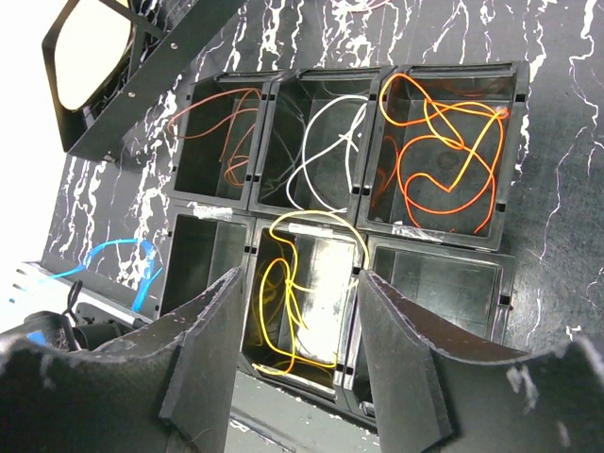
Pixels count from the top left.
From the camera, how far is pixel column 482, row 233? I'd estimate 359 millimetres.
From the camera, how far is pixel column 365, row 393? I'd estimate 359 millimetres.
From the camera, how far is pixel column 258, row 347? I'd estimate 411 millimetres.
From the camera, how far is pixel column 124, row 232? I'd estimate 587 millimetres.
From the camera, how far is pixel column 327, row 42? I'd estimate 460 millimetres.
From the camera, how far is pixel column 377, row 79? I'd estimate 346 millimetres.
